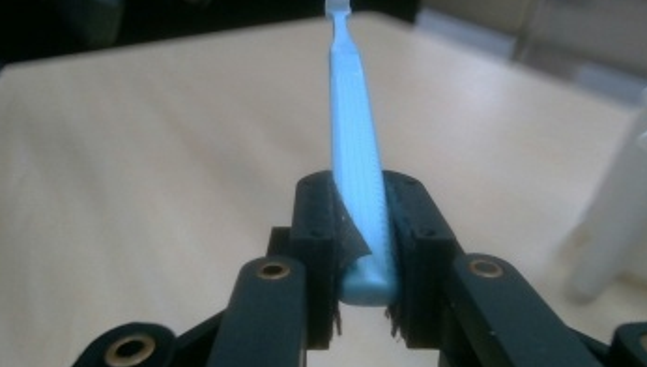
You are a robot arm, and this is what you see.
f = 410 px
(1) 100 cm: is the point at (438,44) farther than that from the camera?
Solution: no
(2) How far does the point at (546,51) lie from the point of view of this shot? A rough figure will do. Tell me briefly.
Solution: Approximately 141 cm.
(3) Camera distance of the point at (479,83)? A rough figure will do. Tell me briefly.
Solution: About 46 cm from the camera.
